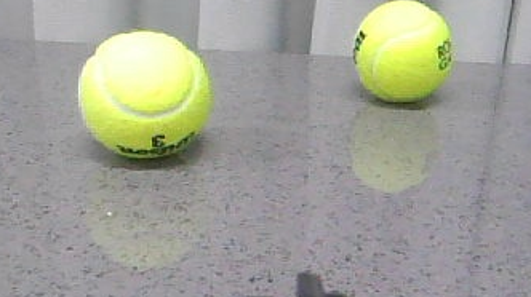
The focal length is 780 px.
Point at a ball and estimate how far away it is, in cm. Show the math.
Location: (143, 85)
Opposite edges: (79, 94), (211, 94)
Size in pixels = 211 − 79 = 132 px
Physical size ≈ 6.6 cm
Distance from the camera = focal length × physical size ÷ size in pixels = 780 × 6.6 ÷ 132 = 39.0 cm
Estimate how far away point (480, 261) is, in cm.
33.1
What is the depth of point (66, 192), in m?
0.378
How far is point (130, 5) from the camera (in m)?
0.654
